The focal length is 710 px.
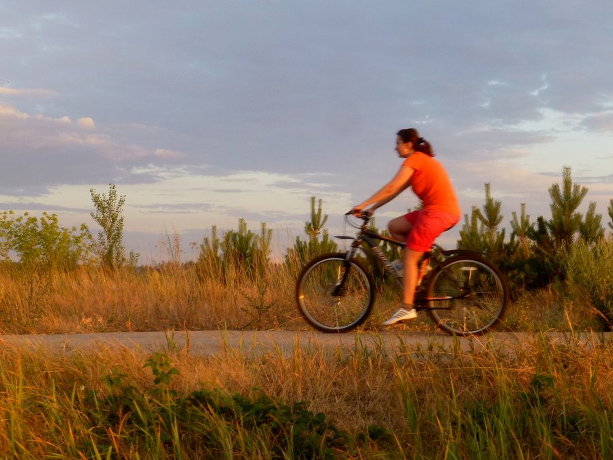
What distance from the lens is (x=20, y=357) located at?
5.35 metres

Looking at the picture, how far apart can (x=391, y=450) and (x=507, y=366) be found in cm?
163

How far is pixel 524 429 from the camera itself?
4229 mm

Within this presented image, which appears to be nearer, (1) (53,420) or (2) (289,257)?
(1) (53,420)

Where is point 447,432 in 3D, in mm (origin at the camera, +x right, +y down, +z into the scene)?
(808, 1160, 4037)

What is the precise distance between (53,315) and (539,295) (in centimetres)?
787

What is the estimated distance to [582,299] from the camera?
32.2 feet

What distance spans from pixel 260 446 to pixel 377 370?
1587 mm

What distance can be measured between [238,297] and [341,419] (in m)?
5.83

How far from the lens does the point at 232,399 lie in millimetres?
4403

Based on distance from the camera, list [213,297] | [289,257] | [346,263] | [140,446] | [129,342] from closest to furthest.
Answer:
[140,446]
[129,342]
[346,263]
[213,297]
[289,257]

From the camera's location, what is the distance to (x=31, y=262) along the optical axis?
14.8 meters

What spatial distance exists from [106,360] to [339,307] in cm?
349

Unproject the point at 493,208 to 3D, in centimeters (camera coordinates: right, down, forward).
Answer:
(369, -43, 1392)

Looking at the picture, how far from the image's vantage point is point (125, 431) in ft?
13.6

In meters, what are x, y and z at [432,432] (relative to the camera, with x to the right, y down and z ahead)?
(0.74, 1.19, 4.15)

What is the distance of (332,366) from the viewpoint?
5513 millimetres

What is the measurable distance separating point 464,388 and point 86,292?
25.8 ft

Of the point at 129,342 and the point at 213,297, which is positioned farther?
the point at 213,297

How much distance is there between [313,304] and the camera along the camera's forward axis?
8.45m

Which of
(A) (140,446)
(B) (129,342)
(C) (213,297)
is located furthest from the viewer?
(C) (213,297)

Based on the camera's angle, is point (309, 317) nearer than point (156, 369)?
No

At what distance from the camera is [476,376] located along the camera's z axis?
510 centimetres
